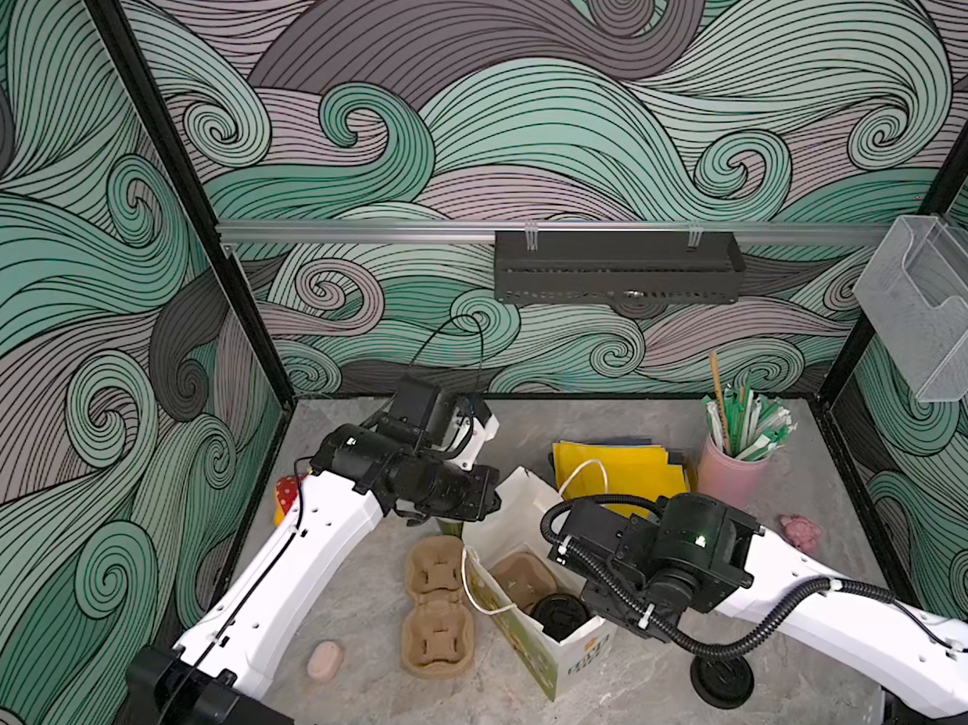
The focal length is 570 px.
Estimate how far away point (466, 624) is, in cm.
85.0
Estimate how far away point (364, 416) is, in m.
1.200
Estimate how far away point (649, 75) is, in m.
0.806
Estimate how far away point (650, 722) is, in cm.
81.3
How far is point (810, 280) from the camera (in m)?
1.067
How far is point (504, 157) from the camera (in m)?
0.895
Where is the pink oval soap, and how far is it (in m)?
(324, 659), 0.848 m
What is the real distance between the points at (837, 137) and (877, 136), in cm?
5.8
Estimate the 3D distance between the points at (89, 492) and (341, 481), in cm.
46.5
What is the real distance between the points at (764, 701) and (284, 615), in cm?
70.6
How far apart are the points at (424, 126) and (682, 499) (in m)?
0.717
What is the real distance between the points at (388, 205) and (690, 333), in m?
0.625
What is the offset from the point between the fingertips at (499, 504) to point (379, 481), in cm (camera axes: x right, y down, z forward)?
-9.1, -4.8, -25.1
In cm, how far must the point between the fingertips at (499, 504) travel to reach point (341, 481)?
29.0
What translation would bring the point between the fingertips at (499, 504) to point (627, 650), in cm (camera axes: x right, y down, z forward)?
19.2, 24.2, 13.2
